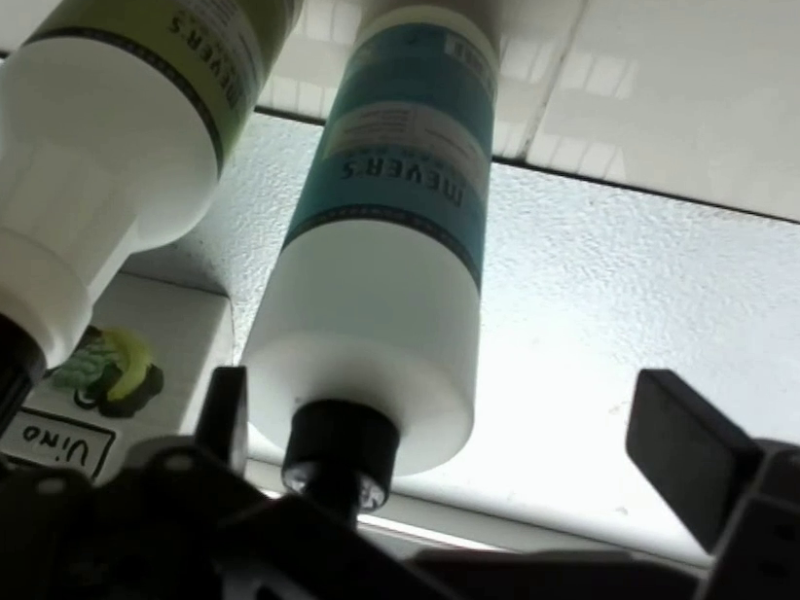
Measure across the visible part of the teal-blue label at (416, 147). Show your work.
Actual size ≈ 5.4 cm
Endpoints: (325, 128), (489, 163)
Size in pixels = √((489 - 325)² + (163 - 128)²) = 168 px
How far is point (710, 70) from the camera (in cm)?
26.9
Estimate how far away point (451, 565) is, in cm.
9.3
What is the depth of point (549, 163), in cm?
31.4
